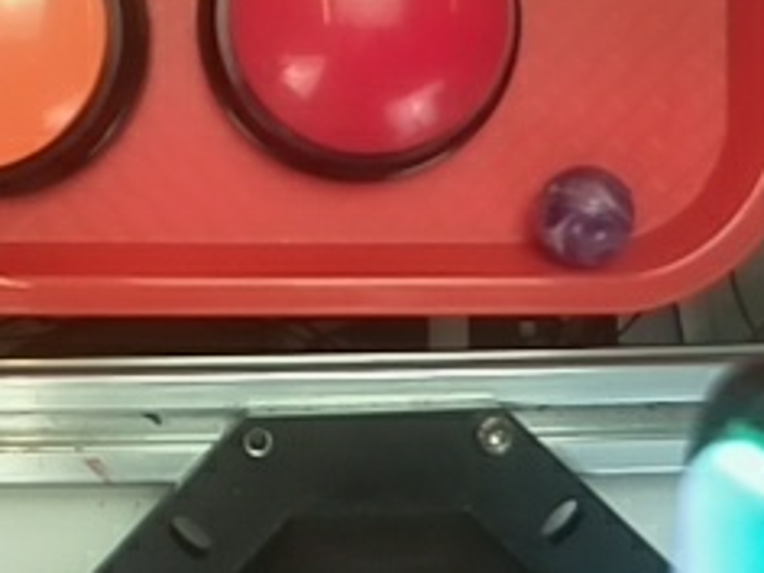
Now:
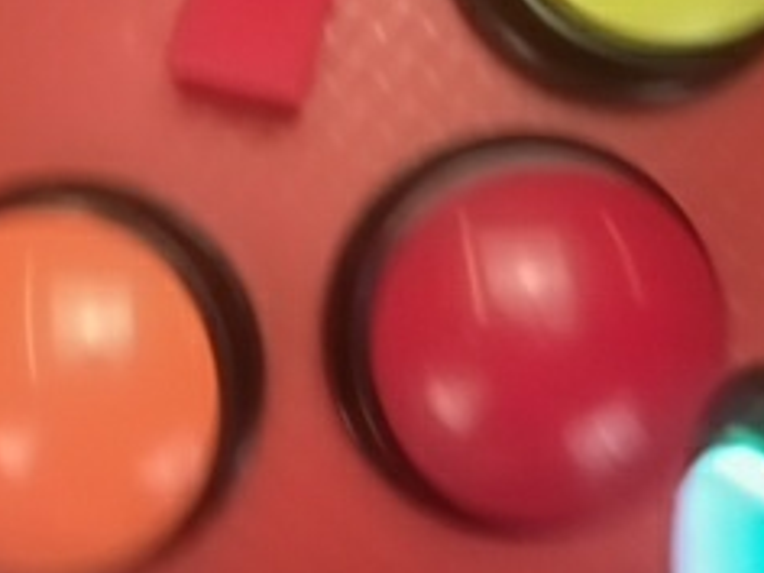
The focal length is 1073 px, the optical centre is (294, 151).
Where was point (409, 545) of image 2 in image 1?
[262, 197]
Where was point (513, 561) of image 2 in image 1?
[345, 214]
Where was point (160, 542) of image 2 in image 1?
[57, 167]
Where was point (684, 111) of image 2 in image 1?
out of view
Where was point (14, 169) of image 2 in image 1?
out of view
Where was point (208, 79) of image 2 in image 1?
out of view
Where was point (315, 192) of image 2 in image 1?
out of view
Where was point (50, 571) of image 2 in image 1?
out of view
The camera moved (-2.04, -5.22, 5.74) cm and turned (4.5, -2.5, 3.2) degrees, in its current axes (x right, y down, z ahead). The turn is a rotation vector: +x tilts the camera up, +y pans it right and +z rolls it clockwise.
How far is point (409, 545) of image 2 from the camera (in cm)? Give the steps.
Same point in image 1: (262, 197)
Lens distortion: small
Corrected for the turn = (262, 197) rotated by (-4.5, 2.5, -3.2) degrees = (314, 282)
Parallax in y = 282 - 545 = -263 px
Pixels from centre = 282 - 151 = 131 px
Depth = (focal length * move down - pixels from centre * move ahead) / parallax = (1073 * (-5.22) - 131 * 5.74) / (-263) = (-5601.06 - 751.94) / (-263) = -6353 / (-263) = 24.2 cm
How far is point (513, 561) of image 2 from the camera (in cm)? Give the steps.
Same point in image 1: (345, 214)
Lens distortion: small
Corrected for the turn = (345, 214) rotated by (-4.5, 2.5, -3.2) degrees = (398, 295)
Parallax in y = 295 - 561 = -266 px
Pixels from centre = 295 - 151 = 144 px
Depth = (focal length * move down - pixels from centre * move ahead) / parallax = (1073 * (-5.22) - 144 * 5.74) / (-266) = (-5601.06 - 826.56) / (-266) = -6427.62 / (-266) = 24.2 cm
